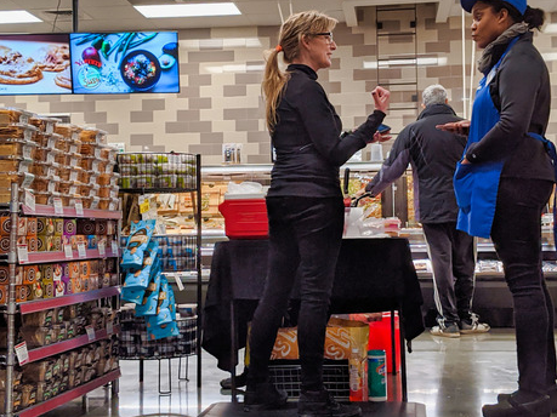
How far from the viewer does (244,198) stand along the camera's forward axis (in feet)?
11.8

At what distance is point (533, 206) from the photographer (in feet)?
9.99

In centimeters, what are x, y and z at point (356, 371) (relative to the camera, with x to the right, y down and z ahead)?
(39, 82, 359)

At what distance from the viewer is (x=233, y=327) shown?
3.61m

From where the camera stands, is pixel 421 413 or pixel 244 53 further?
pixel 244 53

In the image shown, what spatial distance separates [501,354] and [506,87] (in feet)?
8.19

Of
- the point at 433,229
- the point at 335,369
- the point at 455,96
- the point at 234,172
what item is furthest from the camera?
the point at 455,96

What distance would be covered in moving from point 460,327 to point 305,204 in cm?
346

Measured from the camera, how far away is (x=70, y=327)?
3527 mm

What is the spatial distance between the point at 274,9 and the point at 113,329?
584 centimetres

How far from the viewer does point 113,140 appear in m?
9.82

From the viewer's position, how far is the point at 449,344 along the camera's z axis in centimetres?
543

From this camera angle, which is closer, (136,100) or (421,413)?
(421,413)

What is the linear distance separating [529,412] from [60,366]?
84.9 inches

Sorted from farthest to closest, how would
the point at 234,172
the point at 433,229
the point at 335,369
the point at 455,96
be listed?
the point at 455,96, the point at 234,172, the point at 433,229, the point at 335,369

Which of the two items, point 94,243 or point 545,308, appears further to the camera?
point 94,243

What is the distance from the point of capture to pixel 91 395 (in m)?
4.12

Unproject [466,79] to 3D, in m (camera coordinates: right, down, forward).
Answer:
(2.37, -1.63, 8.94)

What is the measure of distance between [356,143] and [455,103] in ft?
20.7

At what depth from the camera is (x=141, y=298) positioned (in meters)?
4.00

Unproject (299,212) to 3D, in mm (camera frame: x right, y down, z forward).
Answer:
(90, 18, 3073)

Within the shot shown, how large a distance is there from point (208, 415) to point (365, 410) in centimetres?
75

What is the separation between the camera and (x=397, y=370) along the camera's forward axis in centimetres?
441
